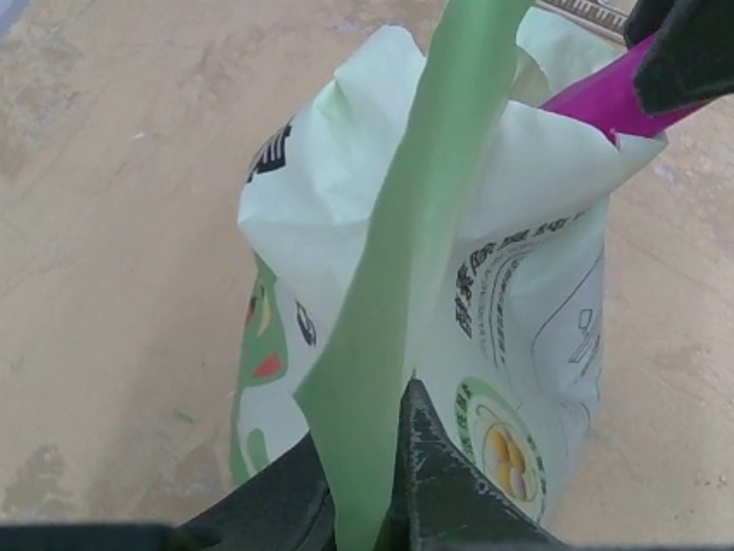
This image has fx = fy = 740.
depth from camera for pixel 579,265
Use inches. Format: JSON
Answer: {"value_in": 10.6}
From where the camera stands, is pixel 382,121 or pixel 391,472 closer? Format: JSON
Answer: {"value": "pixel 391,472"}
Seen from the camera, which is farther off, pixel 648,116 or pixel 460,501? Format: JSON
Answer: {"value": "pixel 648,116"}
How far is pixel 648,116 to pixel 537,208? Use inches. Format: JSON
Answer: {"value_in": 1.5}
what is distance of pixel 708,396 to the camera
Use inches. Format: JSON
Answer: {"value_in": 15.5}
